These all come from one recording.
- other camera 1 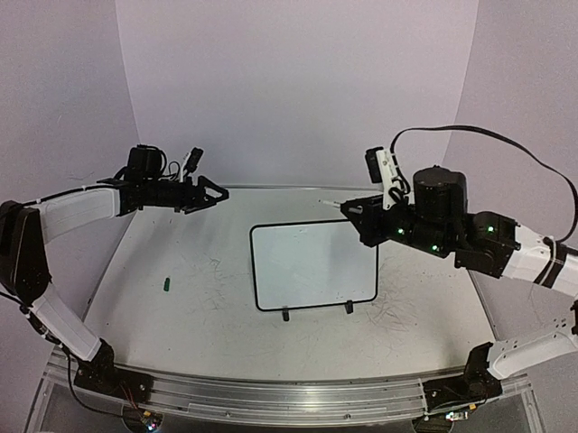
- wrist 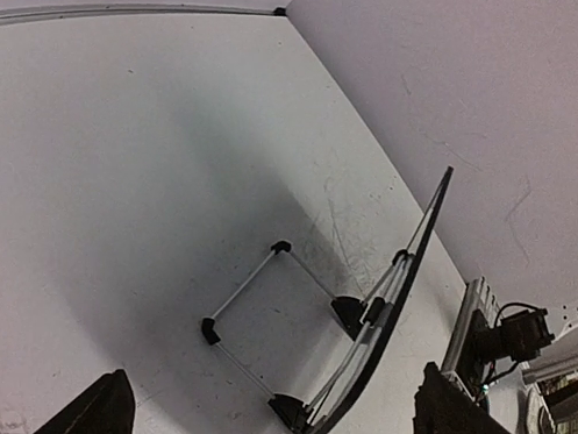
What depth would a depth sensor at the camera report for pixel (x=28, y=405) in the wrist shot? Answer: Its depth is about 220 millimeters.
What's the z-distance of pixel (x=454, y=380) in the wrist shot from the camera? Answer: Approximately 581 millimeters.
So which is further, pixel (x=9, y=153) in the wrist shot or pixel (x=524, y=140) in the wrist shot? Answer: Pixel (x=524, y=140) in the wrist shot is deeper.
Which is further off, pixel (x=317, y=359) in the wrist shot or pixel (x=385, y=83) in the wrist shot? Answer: Pixel (x=385, y=83) in the wrist shot sits farther back.
